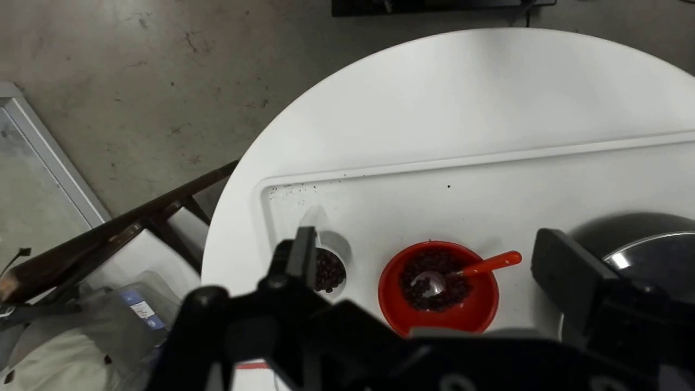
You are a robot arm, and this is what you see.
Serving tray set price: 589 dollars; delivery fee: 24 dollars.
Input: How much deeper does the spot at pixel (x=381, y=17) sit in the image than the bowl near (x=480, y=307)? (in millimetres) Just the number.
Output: 631
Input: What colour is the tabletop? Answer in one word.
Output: White
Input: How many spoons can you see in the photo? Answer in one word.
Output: One
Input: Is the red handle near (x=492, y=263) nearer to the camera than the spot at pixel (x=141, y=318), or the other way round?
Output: red handle near (x=492, y=263)
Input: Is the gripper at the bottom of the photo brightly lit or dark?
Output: The gripper looks very dark, almost like a black silhouette.
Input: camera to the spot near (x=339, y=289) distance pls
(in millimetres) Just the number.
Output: 586
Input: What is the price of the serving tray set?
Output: 589 dollars
